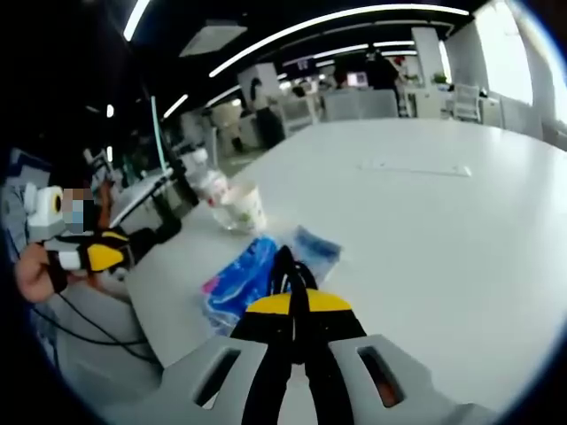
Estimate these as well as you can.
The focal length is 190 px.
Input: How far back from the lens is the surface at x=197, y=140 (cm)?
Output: 412.7 cm
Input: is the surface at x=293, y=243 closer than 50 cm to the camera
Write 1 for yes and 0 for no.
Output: 1
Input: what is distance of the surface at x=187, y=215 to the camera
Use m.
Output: 0.522 m
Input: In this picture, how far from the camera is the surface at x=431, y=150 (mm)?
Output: 412 mm
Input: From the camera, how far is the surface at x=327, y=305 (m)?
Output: 0.085 m
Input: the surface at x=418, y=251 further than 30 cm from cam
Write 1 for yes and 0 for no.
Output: 0
